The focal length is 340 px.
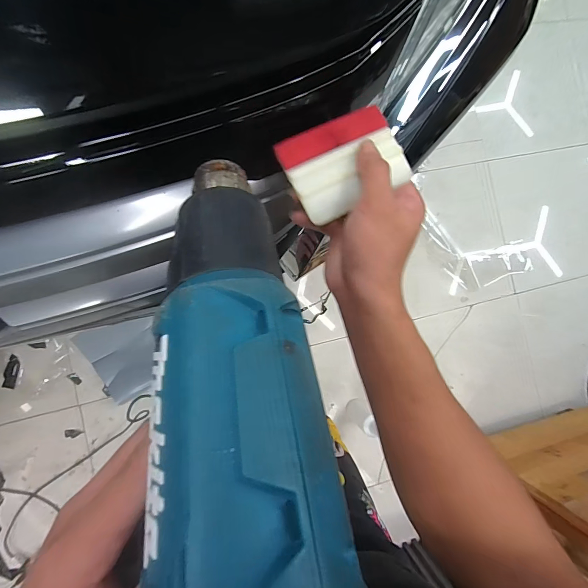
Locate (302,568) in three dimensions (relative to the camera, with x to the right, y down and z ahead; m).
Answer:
(0.002, 0.076, 0.101)

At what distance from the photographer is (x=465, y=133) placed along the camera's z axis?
4.633ft

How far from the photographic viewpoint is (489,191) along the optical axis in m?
1.501

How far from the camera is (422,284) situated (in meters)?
1.422

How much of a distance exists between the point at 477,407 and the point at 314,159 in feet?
5.225

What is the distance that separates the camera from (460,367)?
150.2 cm

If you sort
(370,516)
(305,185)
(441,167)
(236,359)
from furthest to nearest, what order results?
(441,167), (370,516), (305,185), (236,359)

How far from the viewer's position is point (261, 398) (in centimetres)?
12.3

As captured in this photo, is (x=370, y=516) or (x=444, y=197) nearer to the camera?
(x=370, y=516)

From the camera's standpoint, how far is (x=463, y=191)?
155.8cm

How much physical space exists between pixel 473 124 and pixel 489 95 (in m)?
0.935

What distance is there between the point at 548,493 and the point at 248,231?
1.374 meters

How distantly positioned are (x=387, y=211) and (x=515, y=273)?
1.606 meters

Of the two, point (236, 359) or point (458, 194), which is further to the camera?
point (458, 194)

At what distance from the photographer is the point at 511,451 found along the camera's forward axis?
62.18 inches

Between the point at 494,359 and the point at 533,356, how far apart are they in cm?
20.6

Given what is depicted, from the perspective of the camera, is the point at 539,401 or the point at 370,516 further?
the point at 539,401

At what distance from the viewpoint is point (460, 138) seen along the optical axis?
1.426 meters

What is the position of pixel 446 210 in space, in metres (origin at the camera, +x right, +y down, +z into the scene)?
(0.730, -0.411, 1.639)

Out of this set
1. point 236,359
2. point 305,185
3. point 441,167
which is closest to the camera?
point 236,359

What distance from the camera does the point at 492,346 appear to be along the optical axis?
61.65 inches

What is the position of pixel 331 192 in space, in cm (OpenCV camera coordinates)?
(3.0, -8.4, 27.4)

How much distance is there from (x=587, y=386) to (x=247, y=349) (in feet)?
6.792
